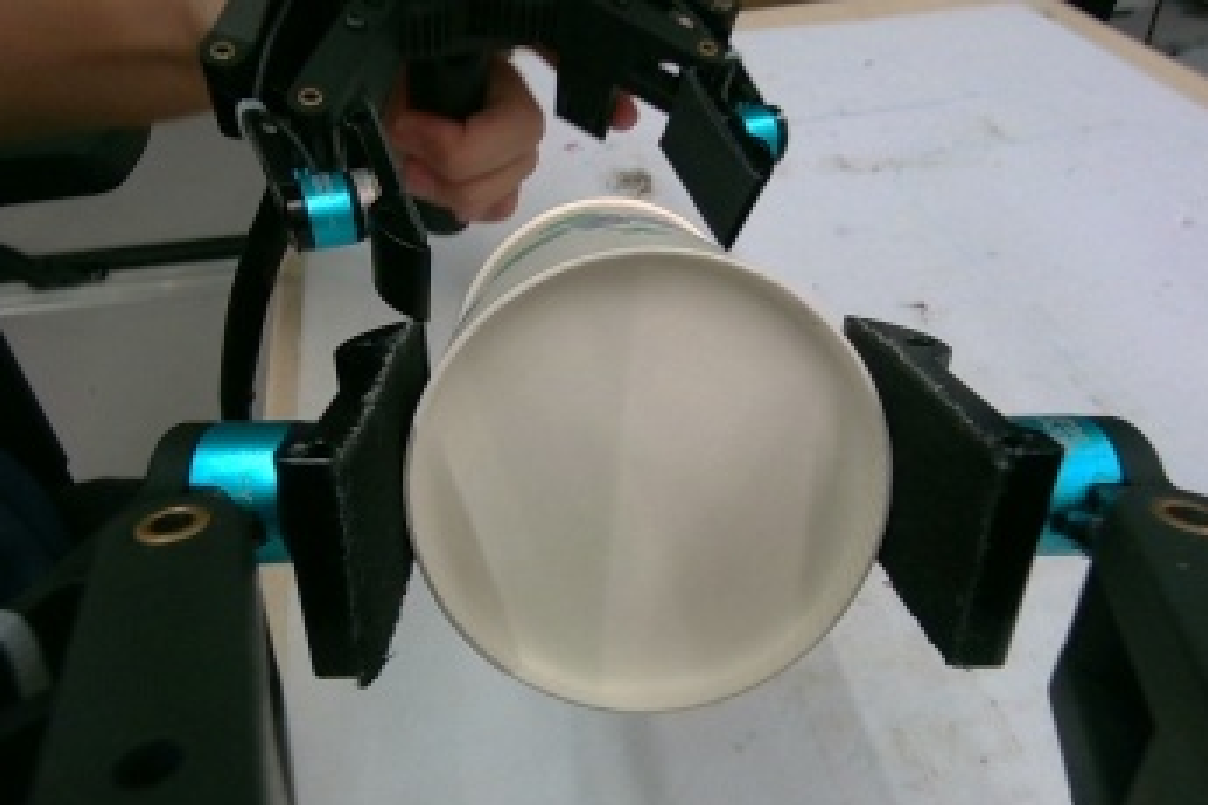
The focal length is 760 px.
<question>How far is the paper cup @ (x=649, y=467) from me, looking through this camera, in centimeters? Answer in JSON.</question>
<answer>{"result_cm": 8}</answer>
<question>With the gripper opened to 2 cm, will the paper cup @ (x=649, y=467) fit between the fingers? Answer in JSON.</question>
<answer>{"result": false}</answer>
